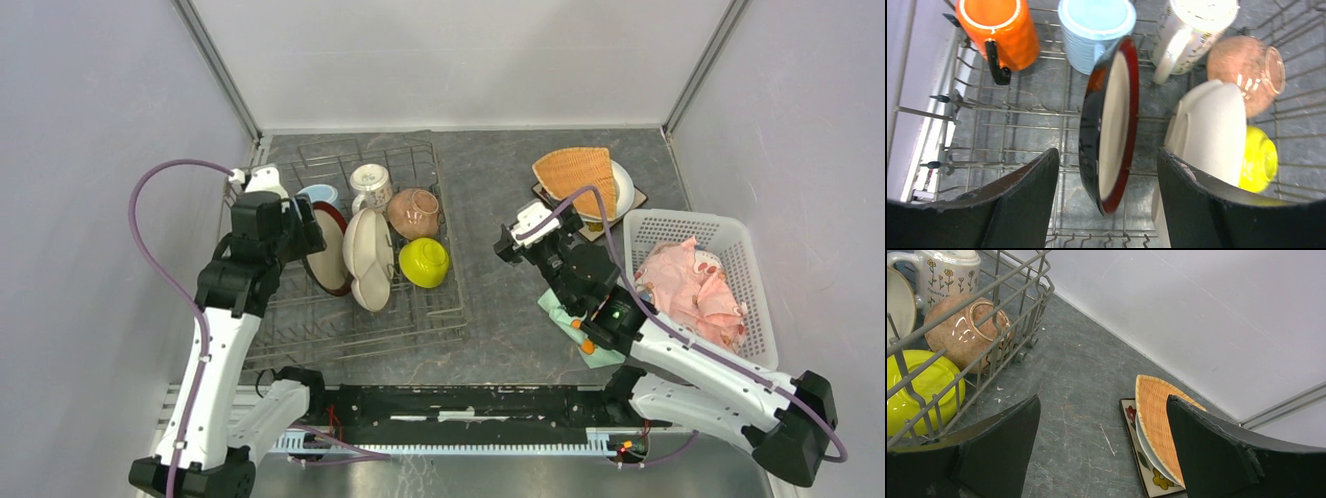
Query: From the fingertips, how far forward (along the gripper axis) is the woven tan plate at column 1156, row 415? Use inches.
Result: 6.2
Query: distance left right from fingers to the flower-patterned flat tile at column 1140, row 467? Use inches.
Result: 2.8 right
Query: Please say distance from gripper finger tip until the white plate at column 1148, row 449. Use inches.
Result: 11.9
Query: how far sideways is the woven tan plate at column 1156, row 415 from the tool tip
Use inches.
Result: 4.4 right
